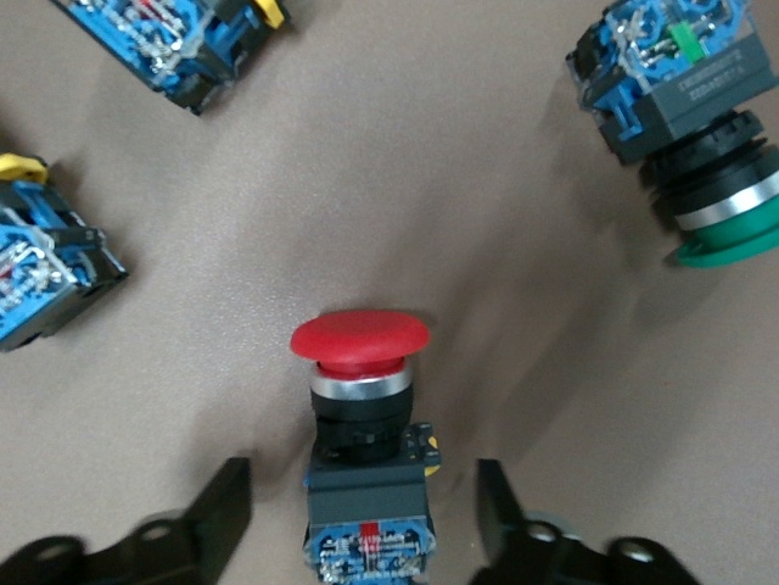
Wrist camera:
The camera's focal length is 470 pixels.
Please tell me how far I should go up or down in the end effector's frame to center on the red-capped button at [356, 344]. Measure in metres. Digits only. Positive means down.
-0.05
In this picture, how far from the camera is the red-capped button at [356, 344]? Measure in metres. Digits only.
0.12
